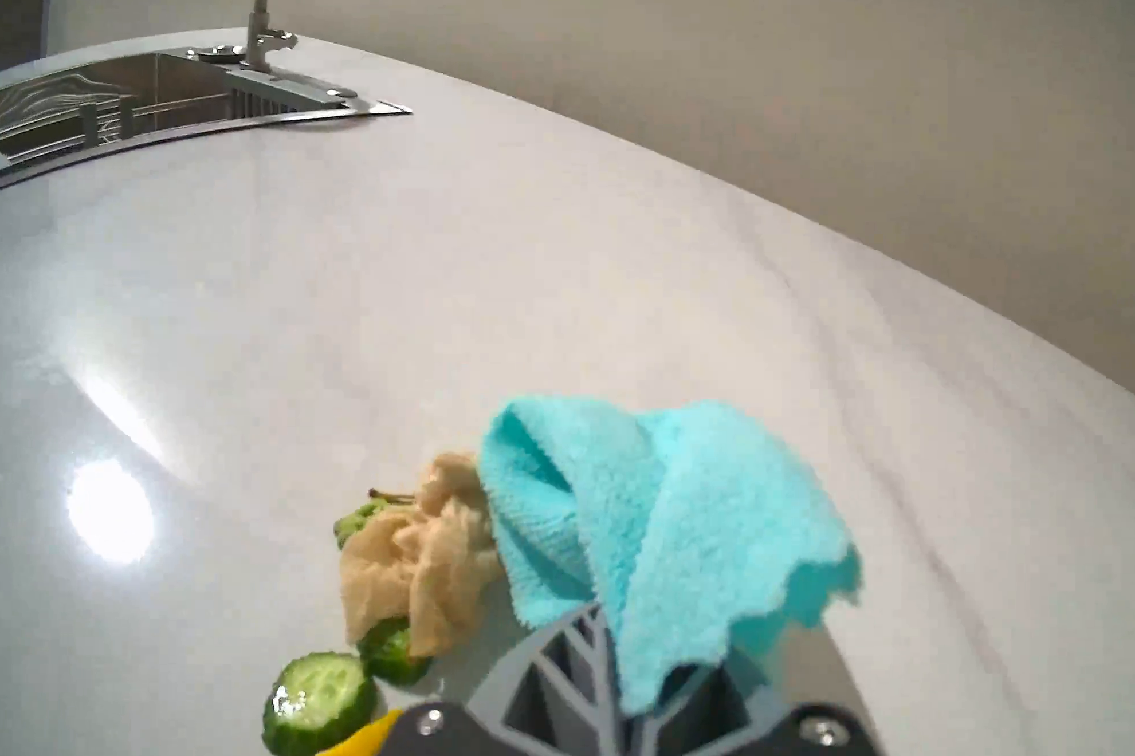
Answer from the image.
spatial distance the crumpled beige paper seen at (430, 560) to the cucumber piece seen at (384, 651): 3 cm
